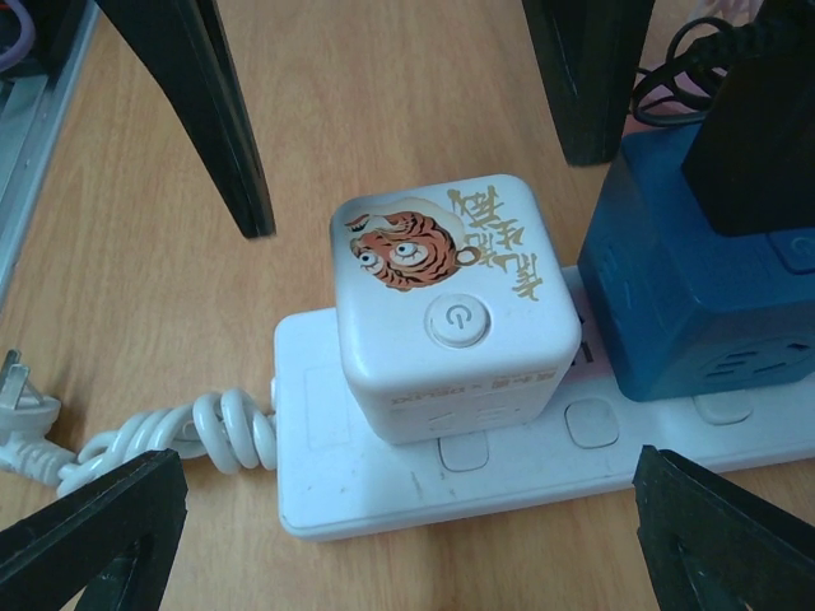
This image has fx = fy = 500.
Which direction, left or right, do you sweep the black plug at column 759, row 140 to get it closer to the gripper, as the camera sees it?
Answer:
left
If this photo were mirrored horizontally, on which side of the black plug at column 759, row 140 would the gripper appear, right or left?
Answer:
right
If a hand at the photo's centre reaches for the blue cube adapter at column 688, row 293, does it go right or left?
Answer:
right
